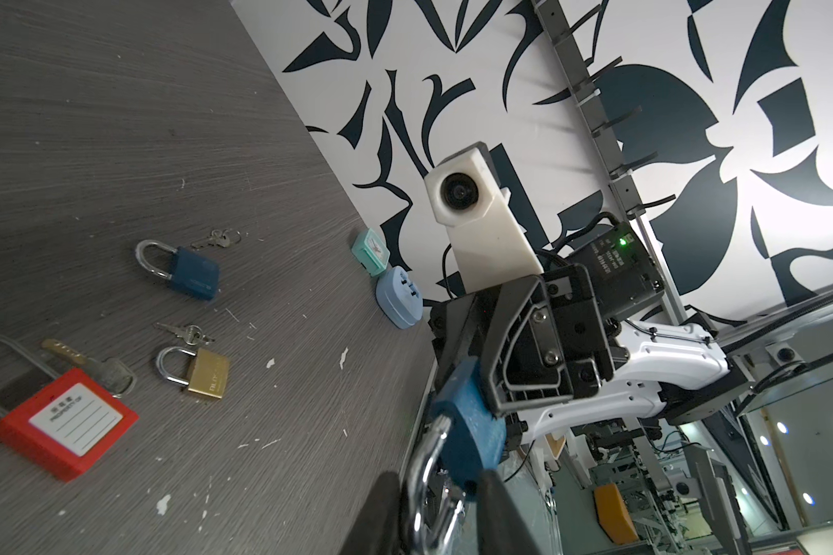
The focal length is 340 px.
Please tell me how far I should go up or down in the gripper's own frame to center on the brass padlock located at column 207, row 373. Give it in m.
down 0.091

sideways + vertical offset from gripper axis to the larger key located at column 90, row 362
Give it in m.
left 0.225; down 0.051

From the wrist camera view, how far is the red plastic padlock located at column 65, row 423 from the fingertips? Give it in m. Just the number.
0.227

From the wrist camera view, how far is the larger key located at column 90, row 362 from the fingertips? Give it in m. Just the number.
0.263

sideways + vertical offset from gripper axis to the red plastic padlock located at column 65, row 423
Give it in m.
left 0.204; down 0.057

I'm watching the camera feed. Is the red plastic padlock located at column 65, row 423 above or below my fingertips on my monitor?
above

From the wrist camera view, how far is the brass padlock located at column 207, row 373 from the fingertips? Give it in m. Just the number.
0.262

